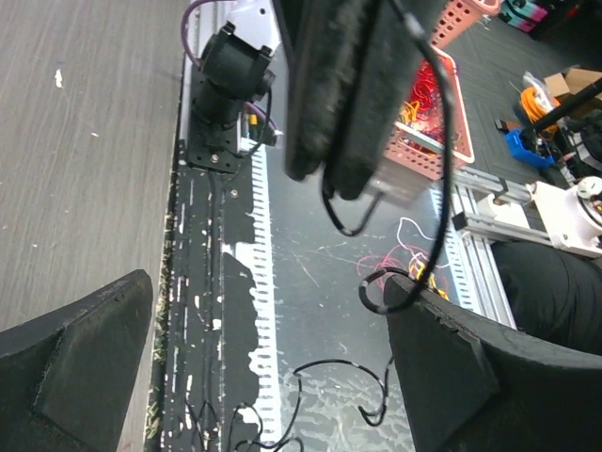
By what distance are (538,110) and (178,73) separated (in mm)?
3545

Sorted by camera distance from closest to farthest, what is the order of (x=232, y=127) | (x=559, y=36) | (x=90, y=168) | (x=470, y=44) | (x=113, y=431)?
1. (x=113, y=431)
2. (x=90, y=168)
3. (x=232, y=127)
4. (x=470, y=44)
5. (x=559, y=36)

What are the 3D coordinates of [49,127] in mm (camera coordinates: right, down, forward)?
(-293, -115, 452)

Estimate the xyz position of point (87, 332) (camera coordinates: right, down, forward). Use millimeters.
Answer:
(-51, 25, 93)

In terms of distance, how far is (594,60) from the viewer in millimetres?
4991

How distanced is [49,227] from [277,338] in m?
0.278

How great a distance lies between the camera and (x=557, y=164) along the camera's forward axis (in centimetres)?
328.5

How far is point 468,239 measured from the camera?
766 mm

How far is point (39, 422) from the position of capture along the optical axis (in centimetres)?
7.4

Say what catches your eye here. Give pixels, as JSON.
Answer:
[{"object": "thin black cable", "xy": [445, 179]}]

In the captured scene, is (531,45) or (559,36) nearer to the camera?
(531,45)

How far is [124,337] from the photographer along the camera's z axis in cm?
11.8

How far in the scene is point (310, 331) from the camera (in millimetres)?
505

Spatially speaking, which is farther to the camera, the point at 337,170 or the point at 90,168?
the point at 90,168

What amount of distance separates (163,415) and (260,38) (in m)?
0.413

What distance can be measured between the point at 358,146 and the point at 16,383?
71 millimetres

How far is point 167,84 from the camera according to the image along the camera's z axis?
0.574 meters

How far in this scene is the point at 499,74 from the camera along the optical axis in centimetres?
357.2
